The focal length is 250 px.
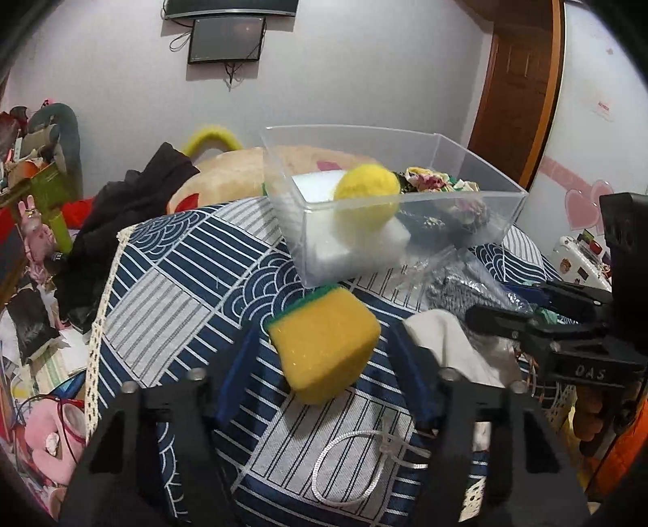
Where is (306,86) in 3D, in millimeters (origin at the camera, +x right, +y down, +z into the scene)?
(-106, -1045, 1221)

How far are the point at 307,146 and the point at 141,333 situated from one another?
231 mm

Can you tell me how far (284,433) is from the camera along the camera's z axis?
10.6 centimetres

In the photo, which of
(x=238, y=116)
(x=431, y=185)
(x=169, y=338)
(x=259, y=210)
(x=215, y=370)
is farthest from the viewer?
(x=238, y=116)

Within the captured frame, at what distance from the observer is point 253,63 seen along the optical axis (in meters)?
1.02

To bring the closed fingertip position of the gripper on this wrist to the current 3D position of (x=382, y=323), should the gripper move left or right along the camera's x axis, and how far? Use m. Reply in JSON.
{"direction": "right", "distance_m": 0.041}

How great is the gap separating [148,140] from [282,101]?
824 mm

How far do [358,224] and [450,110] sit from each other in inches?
87.72

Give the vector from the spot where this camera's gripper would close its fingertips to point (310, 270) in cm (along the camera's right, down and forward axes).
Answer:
(-0.9, -2.9, 3.0)

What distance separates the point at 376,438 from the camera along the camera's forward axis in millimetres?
109

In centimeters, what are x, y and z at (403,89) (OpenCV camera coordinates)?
(56.8, -123.6, 141.2)

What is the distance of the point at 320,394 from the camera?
0.10 m

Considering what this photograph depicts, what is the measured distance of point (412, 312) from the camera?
17.4cm

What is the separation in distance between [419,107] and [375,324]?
2025mm

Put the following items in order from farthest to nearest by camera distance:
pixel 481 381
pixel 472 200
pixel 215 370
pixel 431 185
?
pixel 431 185 → pixel 472 200 → pixel 481 381 → pixel 215 370

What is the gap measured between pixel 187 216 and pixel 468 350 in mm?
255

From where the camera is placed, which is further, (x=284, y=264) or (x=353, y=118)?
(x=353, y=118)

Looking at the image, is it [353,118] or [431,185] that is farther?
[353,118]

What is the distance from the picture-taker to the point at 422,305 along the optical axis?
0.591 feet

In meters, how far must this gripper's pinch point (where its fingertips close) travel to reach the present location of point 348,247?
0.05

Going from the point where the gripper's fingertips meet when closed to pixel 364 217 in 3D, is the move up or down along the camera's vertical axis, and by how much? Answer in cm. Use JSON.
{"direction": "up", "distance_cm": 6.0}

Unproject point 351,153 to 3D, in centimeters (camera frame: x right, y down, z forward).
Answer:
(3.2, -12.5, 26.8)

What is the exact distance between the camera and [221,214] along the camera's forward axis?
0.22m

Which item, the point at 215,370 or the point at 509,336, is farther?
the point at 509,336

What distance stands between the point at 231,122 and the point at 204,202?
1.04 metres

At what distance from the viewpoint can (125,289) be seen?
15.0 centimetres

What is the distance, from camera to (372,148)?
274 millimetres
